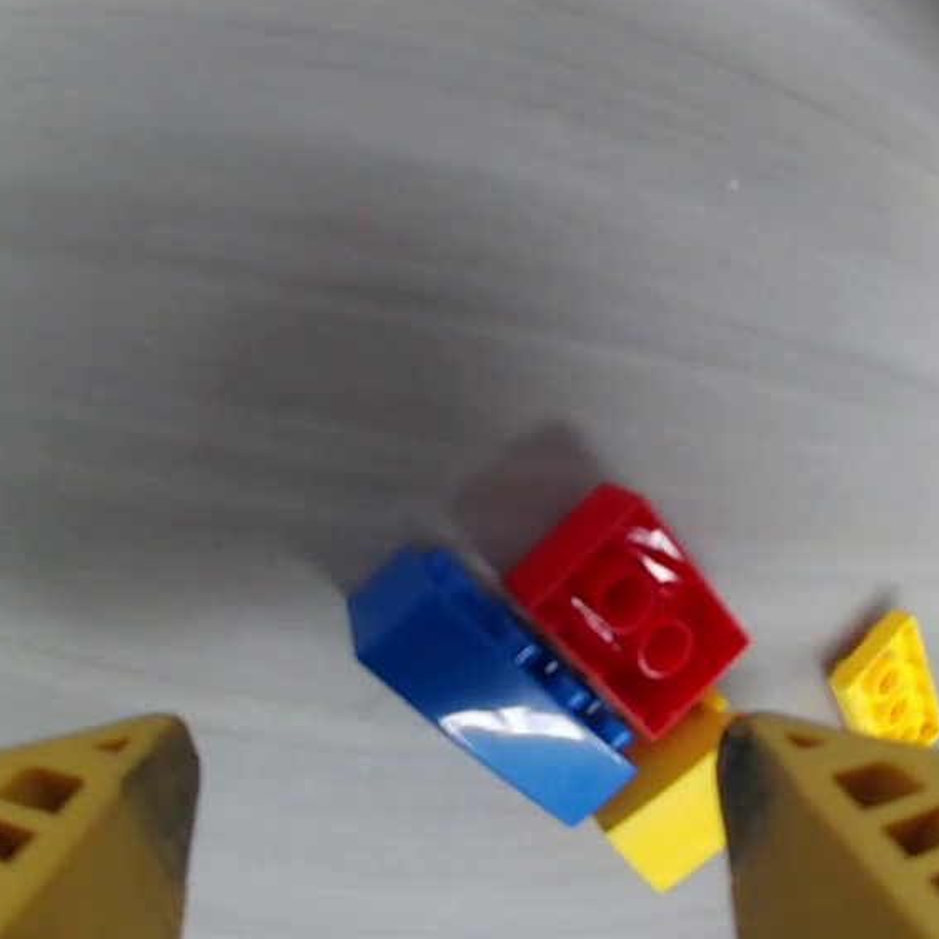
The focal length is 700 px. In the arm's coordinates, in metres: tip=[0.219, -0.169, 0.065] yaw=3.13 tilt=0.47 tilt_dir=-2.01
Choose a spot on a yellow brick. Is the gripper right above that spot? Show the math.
Yellow brick: at (884, 693)
Spot straight below the gripper: (426, 689)
Error right in the image ≈ 0.145 m
Error up in the image ≈ -0.036 m
Image right, in the arm's axes = (cos(yaw), sin(yaw)) = (cos(3.13), sin(3.13)) = (-1.000, 0.012)
Image up, in the arm's axes = (-sin(yaw), cos(yaw)) = (-0.012, -1.000)
Move = error right × image right + error up × image up = 0.145 × (-1.000, 0.012) + (-0.036) × (-0.012, -1.000) = (-0.145, 0.038) m
Target = tip + move = (0.219, -0.169) + (-0.145, 0.038) = (0.074, -0.131) m
Distance to move = √((-0.145)² + 0.038²) = 0.150 m
Lined up (within 0.02 m)? 0.150 ≥ 0.02, so no
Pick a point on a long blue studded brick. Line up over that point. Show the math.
Long blue studded brick: at (450, 648)
Spot straight below the gripper: (426, 689)
Error right in the image ≈ 0.005 m
Error up in the image ≈ 0.008 m
Image right, in the arm's axes = (cos(yaw), sin(yaw)) = (cos(3.13), sin(3.13)) = (-1.000, 0.012)
Image up, in the arm's axes = (-sin(yaw), cos(yaw)) = (-0.012, -1.000)
Move = error right × image right + error up × image up = 0.005 × (-1.000, 0.012) + 0.008 × (-0.012, -1.000) = (-0.005, -0.008) m
Target = tip + move = (0.219, -0.169) + (-0.005, -0.008) = (0.214, -0.177) m
Distance to move = √((-0.005)² + (-0.008)²) = 0.009 m
Lined up before moving (within 0.02 m)? 0.009 < 0.02, so yes
